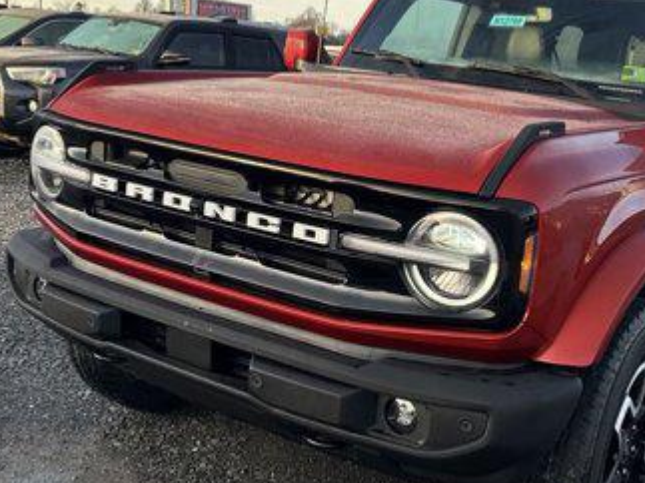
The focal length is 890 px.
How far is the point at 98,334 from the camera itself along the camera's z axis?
8.66ft

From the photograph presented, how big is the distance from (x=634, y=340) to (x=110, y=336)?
149 cm

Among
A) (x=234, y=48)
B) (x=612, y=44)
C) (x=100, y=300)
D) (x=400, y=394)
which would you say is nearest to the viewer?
(x=400, y=394)

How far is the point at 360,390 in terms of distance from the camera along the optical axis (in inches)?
85.0

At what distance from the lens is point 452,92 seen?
3.13 meters

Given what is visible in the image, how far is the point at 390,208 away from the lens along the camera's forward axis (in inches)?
86.2

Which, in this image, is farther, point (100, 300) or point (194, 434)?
point (194, 434)

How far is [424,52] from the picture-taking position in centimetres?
372

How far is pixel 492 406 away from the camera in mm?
2056

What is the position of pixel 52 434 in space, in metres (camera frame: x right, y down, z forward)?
(-1.03, 0.74, 3.61)

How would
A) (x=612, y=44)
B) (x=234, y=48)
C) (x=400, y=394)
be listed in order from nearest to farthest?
1. (x=400, y=394)
2. (x=612, y=44)
3. (x=234, y=48)

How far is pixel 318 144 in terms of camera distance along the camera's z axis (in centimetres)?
229

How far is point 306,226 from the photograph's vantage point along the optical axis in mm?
2289

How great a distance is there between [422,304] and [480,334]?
16 cm

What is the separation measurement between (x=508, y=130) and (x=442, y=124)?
192 mm

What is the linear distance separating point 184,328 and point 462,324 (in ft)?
2.57

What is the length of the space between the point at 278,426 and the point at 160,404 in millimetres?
1401

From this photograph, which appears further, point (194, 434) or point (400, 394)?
point (194, 434)

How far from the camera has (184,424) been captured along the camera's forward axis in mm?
3700

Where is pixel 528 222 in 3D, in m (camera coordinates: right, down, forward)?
(0.48, -0.04, 2.04)

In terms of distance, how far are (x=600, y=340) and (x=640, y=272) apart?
0.95ft

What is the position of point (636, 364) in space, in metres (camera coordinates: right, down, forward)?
(0.90, 0.35, 2.47)
